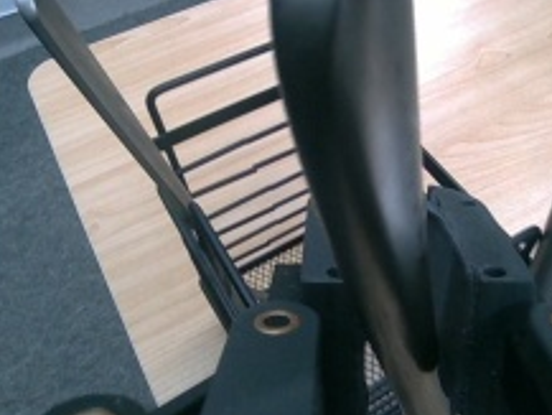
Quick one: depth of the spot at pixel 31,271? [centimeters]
The depth is 105.3 centimeters.
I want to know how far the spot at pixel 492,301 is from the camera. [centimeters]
The camera is 7.6 centimeters from the spot at pixel 492,301.
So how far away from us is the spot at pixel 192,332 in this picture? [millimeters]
That's 295 millimeters.
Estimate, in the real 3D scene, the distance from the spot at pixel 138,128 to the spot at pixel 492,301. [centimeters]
About 9.9 centimeters apart.
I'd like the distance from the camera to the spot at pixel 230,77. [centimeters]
Around 40.7 centimeters.
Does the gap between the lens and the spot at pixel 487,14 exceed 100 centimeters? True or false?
false
